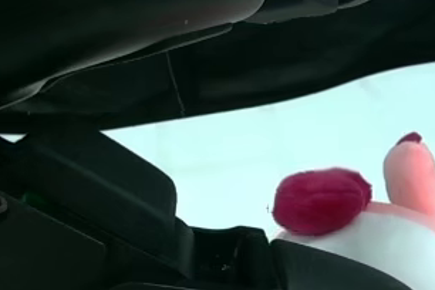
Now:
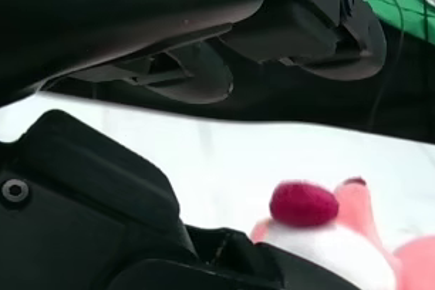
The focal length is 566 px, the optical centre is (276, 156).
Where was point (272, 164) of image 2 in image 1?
[351, 132]
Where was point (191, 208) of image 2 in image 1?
[257, 214]
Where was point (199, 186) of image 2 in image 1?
[266, 185]
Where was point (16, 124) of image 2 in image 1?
hidden
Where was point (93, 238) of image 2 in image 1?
on the gripper
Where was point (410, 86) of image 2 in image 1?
out of view
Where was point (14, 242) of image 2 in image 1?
on the gripper
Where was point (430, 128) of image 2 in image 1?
out of view
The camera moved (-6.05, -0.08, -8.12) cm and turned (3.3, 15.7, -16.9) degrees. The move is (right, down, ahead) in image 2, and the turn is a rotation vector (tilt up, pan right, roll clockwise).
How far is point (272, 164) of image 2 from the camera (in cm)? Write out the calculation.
Same point in image 1: (351, 132)
Lens distortion: small
Corrected for the turn = (351, 132) rotated by (-3.3, -15.7, 16.9) degrees = (196, 164)
Parallax in x = 196 - 272 = -76 px
Pixels from centre = 196 - 276 = -80 px
Depth = (focal length * move right - pixels from centre * move ahead) / parallax = (566 * (-6.05) - (-80) * (-8.12)) / (-76) = (-3424.3 - 649.6) / (-76) = -4073.9 / (-76) = 53.6 cm
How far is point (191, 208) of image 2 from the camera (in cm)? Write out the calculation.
Same point in image 1: (257, 214)
Lens distortion: small
Corrected for the turn = (257, 214) rotated by (-3.3, -15.7, 16.9) degrees = (75, 219)
Parallax in x = 75 - 191 = -116 px
Pixels from centre = 75 - 276 = -201 px
Depth = (focal length * move right - pixels from centre * move ahead) / parallax = (566 * (-6.05) - (-201) * (-8.12)) / (-116) = (-3424.3 - 1632.12) / (-116) = -5056.42 / (-116) = 43.6 cm
